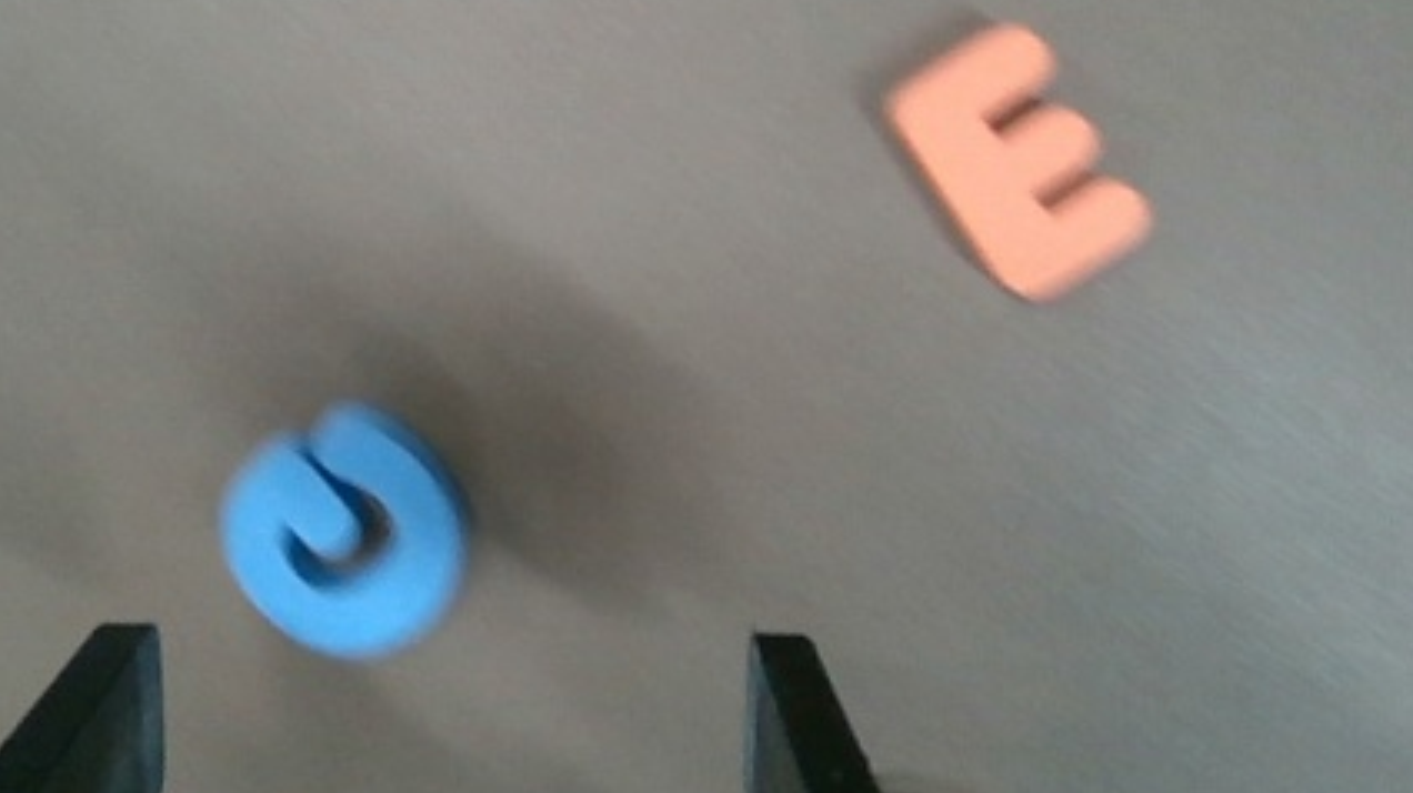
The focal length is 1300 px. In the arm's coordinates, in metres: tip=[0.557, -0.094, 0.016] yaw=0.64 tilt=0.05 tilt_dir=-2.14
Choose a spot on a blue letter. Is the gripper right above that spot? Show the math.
Blue letter: at (341, 531)
Where the gripper would land: (468, 650)
Gap right in the picture ≈ -0.016 m
Gap up in the picture ≈ 0.021 m
Picture right, in the arm's axes = (cos(yaw), sin(yaw)) = (cos(0.64), sin(0.64)) = (0.802, 0.597)
Picture up, in the arm's axes = (-sin(yaw), cos(yaw)) = (-0.597, 0.802)
Move = gap right × picture right + gap up × picture up = -0.016 × (0.802, 0.597) + 0.021 × (-0.597, 0.802) = (-0.025, 0.007) m
Goal = tip + move = (0.557, -0.094) + (-0.025, 0.007) = (0.532, -0.087) m
Distance to move = √((-0.025)² + 0.007²) = 0.026 m
Lined up (within 0.02 m)? 0.026 ≥ 0.02, so no
